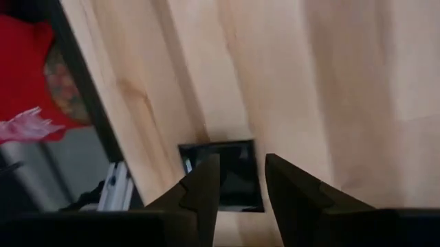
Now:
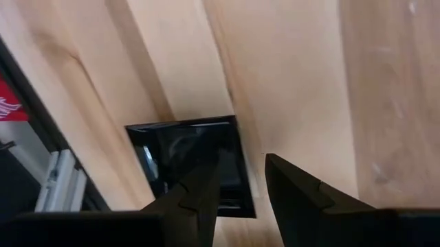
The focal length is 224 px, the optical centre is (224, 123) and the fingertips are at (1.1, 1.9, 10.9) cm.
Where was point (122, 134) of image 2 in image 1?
[168, 151]
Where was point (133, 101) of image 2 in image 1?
[181, 128]
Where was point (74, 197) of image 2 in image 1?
[125, 199]
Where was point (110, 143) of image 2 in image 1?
[158, 158]
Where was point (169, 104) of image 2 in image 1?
[206, 130]
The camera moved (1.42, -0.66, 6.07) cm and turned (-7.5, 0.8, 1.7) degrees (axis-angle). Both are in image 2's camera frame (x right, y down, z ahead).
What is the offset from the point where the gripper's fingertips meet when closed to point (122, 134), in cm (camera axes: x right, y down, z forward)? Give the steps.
Match in image 1: (168, 151)
Lens distortion: small
With the camera's turn undone = (168, 151) rotated by (7.5, -0.8, -1.7) degrees = (166, 123)
Disparity in x = 166 - 122 = 44 px
Pixels from centre = 166 - 224 = -58 px
Depth = (focal length * move right - pixels from centre * move ahead) / disparity = (224 * 1.42 - (-58) * 6.07) / 44 = (318.08 - (-352.06)) / 44 = 670.14 / 44 = 15.2 cm
Right of the camera = (x - centre x) * depth / focal length = (122 - 224) * 15.2 / 224 = -6.9 cm
Down from the camera = (y - centre y) * depth / focal length = (134 - 123) * 15.2 / 224 = 0.7 cm
From the fingertips = (right, down, depth) - fingertips = (-6.9, 0.7, 15.2) - (1.1, 1.9, 10.9) = (-8.0, -1.2, 4.3) cm
Between the fingers? no
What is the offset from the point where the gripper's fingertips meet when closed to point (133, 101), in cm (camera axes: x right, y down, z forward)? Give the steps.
Match in image 1: (181, 128)
Lens distortion: small
With the camera's turn undone = (181, 128) rotated by (7.5, -0.8, -1.7) degrees = (177, 100)
Disparity in x = 177 - 133 = 44 px
Pixels from centre = 177 - 224 = -47 px
Depth = (focal length * move right - pixels from centre * move ahead) / disparity = (224 * 1.42 - (-47) * 6.07) / 44 = (318.08 - (-285.29)) / 44 = 603.37 / 44 = 13.7 cm
Right of the camera = (x - centre x) * depth / focal length = (133 - 224) * 13.7 / 224 = -5.6 cm
Down from the camera = (y - centre y) * depth / focal length = (101 - 123) * 13.7 / 224 = -1.3 cm
From the fingertips = (right, down, depth) - fingertips = (-5.6, -1.3, 13.7) - (1.1, 1.9, 10.9) = (-6.7, -3.2, 2.8) cm
Between the fingers? no
